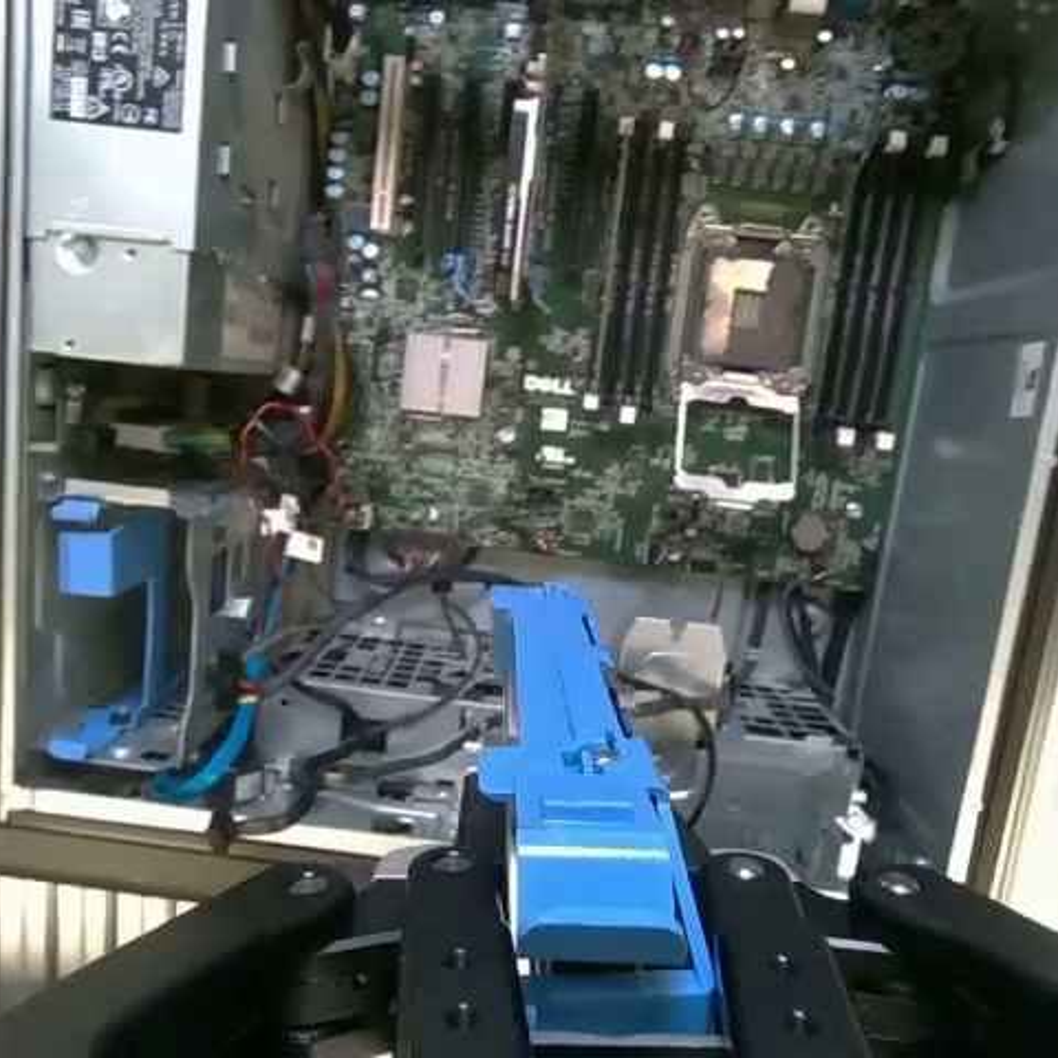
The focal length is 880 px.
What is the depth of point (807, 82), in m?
0.45
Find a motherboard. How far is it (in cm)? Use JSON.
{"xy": [638, 225], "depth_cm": 46.5}
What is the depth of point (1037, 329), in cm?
34.8
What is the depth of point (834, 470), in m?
0.48
